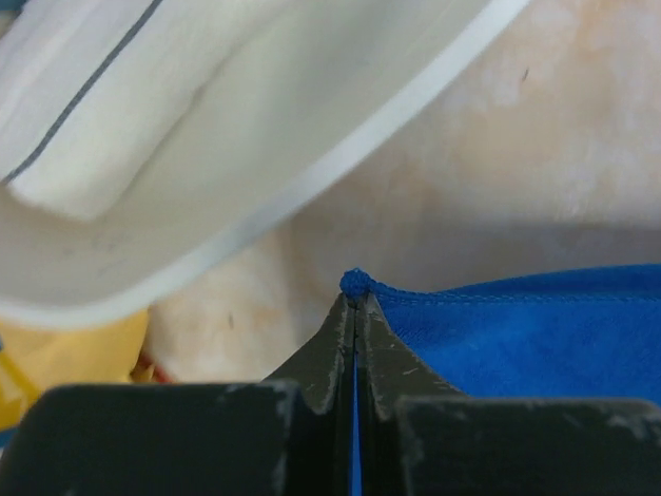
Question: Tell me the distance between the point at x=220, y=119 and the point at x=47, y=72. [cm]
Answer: 7.3 centimeters

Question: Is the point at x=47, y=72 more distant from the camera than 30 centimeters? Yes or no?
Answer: no

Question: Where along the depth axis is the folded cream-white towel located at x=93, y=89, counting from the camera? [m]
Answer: 0.163 meters

